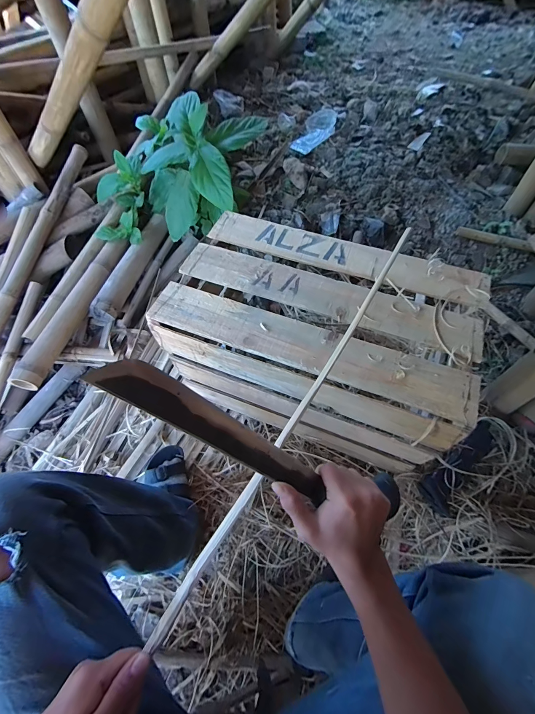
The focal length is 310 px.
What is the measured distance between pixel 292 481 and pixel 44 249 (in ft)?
3.715

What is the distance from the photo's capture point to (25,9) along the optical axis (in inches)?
56.46

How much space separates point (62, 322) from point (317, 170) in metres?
1.270

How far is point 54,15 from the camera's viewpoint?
1.077 metres

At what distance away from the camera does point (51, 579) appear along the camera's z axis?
348mm

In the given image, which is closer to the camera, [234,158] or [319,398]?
[319,398]

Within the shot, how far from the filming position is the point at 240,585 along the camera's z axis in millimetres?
648

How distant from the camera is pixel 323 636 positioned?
504 mm

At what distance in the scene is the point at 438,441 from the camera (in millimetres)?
508

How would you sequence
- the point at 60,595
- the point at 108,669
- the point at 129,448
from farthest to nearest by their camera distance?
the point at 129,448 > the point at 60,595 > the point at 108,669

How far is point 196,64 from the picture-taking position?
1.426 metres

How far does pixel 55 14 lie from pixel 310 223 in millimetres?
1144

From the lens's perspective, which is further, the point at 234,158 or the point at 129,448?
the point at 234,158

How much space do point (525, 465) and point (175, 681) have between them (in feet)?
2.922

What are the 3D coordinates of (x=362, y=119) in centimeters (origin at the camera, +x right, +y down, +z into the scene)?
(50.3, -125.6, 162.4)

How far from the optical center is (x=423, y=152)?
4.867ft

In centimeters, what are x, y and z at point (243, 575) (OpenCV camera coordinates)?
(-5.1, 46.5, 65.2)

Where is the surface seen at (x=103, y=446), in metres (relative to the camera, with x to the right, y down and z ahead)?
(-0.435, 0.237, 0.814)

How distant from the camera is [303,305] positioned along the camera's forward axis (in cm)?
58.1

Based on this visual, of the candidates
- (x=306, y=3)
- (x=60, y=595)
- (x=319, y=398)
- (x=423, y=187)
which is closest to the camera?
(x=60, y=595)

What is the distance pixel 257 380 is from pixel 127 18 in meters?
1.736

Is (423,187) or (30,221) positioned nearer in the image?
(30,221)

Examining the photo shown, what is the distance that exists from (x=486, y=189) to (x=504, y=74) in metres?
1.106
